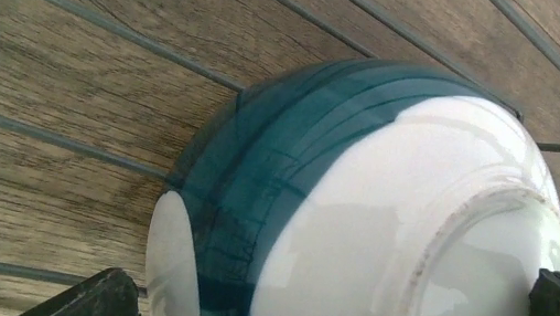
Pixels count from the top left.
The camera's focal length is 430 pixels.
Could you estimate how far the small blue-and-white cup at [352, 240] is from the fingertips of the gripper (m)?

It's 0.026 metres.

